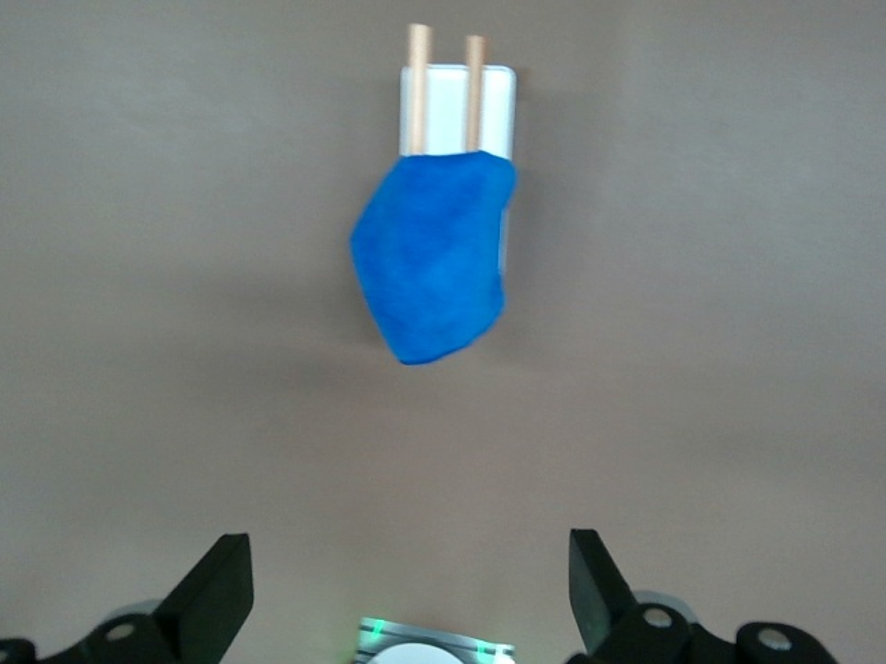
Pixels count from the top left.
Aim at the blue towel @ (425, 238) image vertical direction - up
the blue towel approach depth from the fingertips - 10.5 in
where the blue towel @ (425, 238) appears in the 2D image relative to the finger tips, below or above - above
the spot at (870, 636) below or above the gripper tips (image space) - below
